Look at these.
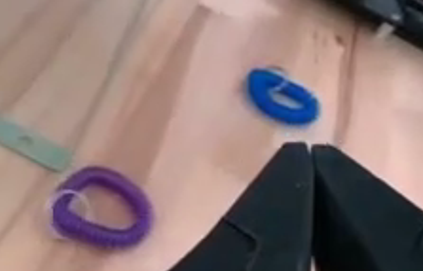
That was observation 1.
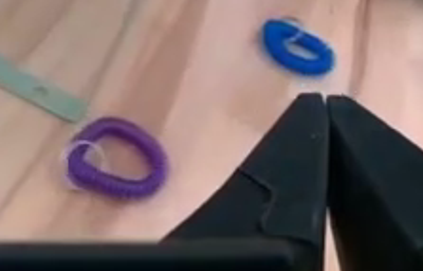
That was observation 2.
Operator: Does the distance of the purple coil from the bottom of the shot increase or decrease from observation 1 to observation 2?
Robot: Increase
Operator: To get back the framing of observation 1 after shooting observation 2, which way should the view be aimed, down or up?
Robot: Up
